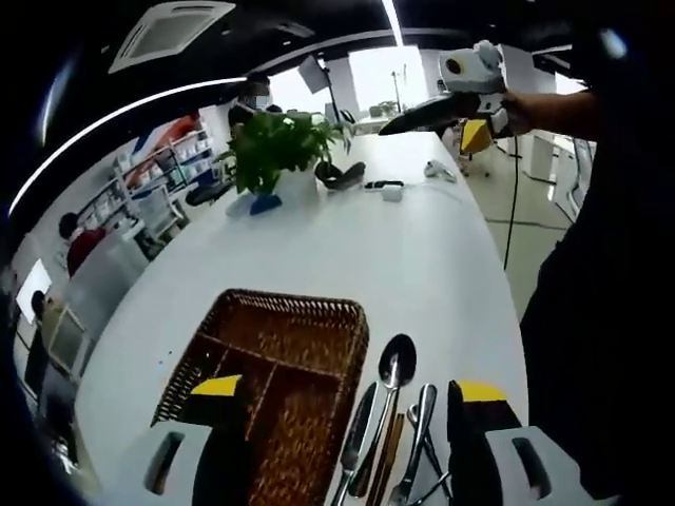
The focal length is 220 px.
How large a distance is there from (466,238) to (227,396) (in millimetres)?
448

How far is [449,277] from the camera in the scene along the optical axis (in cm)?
33.5

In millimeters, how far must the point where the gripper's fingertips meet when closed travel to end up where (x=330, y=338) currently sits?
174

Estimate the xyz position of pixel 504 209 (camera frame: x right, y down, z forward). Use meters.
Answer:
(1.474, -0.610, 1.672)

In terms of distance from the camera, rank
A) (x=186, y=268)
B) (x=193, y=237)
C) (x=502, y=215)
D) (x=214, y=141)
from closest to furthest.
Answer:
(x=186, y=268), (x=193, y=237), (x=502, y=215), (x=214, y=141)

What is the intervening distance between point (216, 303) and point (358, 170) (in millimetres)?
529

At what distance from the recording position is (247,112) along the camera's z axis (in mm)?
1006

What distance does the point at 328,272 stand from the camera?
401 mm

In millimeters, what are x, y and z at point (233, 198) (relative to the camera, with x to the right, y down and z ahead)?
(-569, -368, 944)

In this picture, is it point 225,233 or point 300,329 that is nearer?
point 300,329

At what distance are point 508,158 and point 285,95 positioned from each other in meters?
5.07

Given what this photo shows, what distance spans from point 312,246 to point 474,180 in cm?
255.7

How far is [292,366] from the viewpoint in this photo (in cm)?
22.5

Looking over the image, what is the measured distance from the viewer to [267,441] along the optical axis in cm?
19.3

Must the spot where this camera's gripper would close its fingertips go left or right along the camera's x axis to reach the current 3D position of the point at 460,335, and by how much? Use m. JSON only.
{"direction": "right", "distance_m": 0.148}

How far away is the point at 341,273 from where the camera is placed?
392 millimetres

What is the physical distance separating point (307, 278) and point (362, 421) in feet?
0.86

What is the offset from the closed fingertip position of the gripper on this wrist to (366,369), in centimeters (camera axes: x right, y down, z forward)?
(2.4, 6.8, 13.1)

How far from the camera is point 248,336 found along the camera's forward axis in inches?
12.44

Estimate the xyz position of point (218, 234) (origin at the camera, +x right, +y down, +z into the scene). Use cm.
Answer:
(-44.6, -13.3, 65.9)

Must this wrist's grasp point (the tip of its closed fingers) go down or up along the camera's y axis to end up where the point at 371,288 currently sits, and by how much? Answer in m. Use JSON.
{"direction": "up", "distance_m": 0.027}

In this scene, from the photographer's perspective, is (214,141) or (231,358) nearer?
(231,358)

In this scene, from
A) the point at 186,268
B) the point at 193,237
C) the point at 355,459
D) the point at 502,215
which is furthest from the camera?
the point at 502,215

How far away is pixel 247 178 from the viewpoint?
1.813 ft

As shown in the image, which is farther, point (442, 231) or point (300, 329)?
point (442, 231)

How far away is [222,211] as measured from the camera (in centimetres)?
84.4

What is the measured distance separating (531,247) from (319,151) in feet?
5.44
